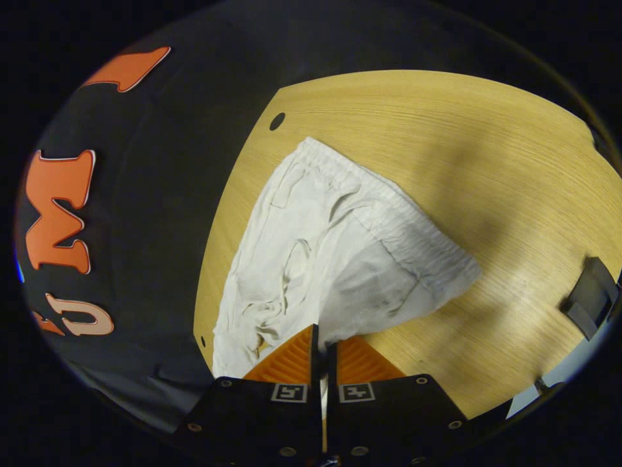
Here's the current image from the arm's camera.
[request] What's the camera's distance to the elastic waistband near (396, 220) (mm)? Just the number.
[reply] 178
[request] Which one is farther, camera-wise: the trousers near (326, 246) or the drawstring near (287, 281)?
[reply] drawstring
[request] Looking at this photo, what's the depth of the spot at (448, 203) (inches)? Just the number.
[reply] 5.9
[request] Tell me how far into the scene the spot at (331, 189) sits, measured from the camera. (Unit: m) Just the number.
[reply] 0.237
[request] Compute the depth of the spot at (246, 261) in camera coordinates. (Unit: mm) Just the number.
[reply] 370
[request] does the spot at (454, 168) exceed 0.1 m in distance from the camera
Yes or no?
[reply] Yes.
